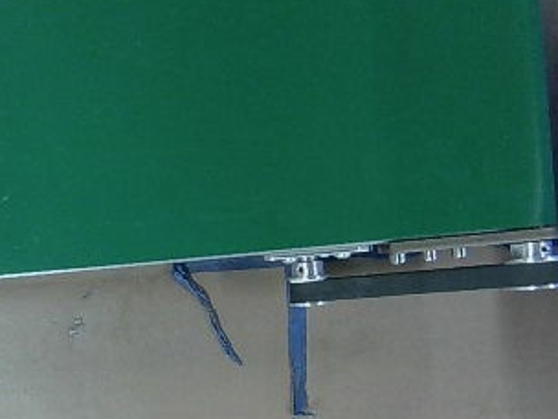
which nearer the surface at (x=452, y=254) vs the surface at (x=524, y=333):
The surface at (x=452, y=254)
camera depth of the surface at (x=540, y=236):
0.395 m
the surface at (x=10, y=8) camera distance:
0.379 m
the surface at (x=263, y=144) depth:
0.387 m
